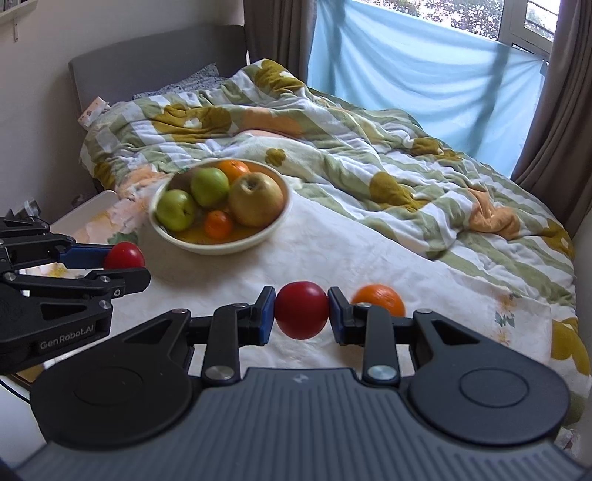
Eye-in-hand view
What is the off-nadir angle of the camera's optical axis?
Roughly 44°

